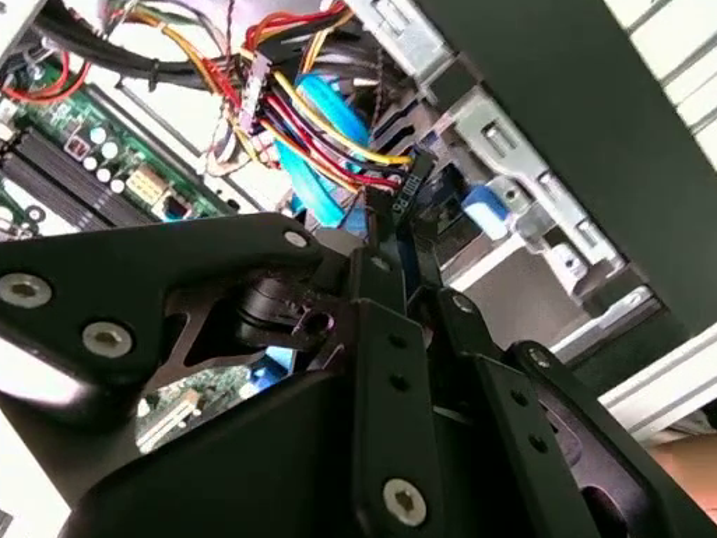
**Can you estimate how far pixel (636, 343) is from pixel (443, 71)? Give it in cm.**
From pixel (443, 71) to pixel (636, 343) it is 11.9 centimetres.

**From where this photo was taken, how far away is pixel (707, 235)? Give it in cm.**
The range from the camera to pixel (707, 235) is 17.7 centimetres.

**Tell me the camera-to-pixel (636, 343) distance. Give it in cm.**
Along the camera's viewing axis, pixel (636, 343) is 19.6 centimetres out.

